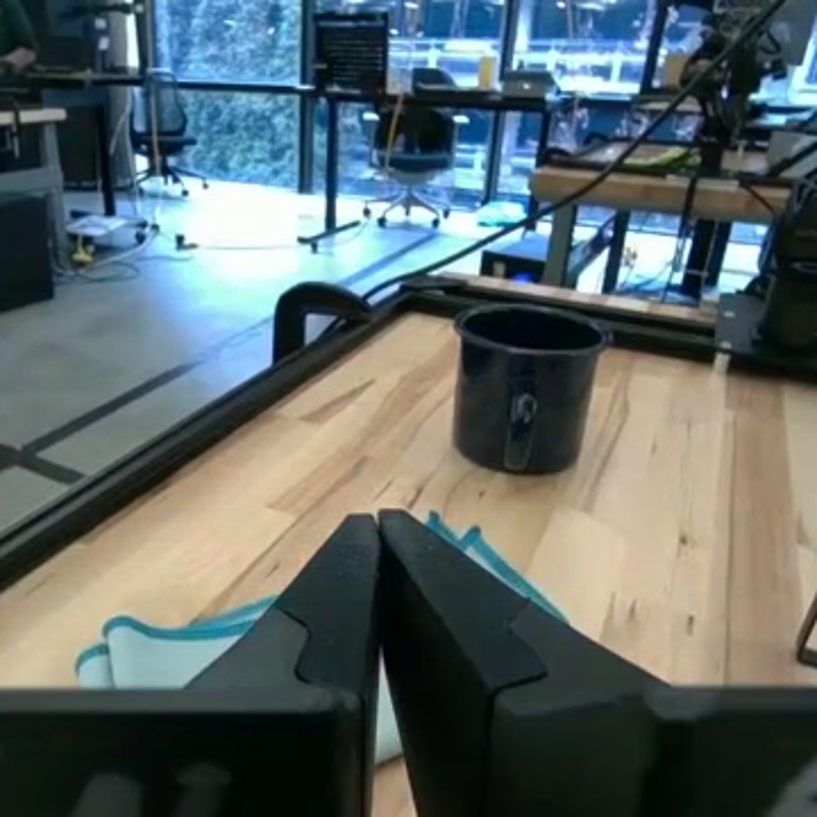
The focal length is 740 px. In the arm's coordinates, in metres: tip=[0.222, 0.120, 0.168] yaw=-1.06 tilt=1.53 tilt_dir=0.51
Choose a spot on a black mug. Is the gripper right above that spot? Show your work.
Black mug: at (525, 389)
Spot straight below the gripper: below the picture
Offset right in the picture ~ 0.133 m
Offset up in the picture ~ 0.346 m
Picture right, in the arm's axes = (cos(yaw), sin(yaw)) = (cos(-1.06), sin(-1.06)) = (0.489, -0.872)
Picture up, in the arm's axes = (-sin(yaw), cos(yaw)) = (0.872, 0.489)
Move = offset right * picture right + offset up * picture up = 0.133 * (0.489, -0.872) + 0.346 * (0.872, 0.489) = (0.367, 0.053) m
Goal = tip + move = (0.222, 0.120) + (0.367, 0.053) = (0.589, 0.173) m
Length of the move = sqrt(0.367**2 + 0.053**2) = 0.371 m
Lined up (within 0.02 m)? 0.371 >= 0.02, so no
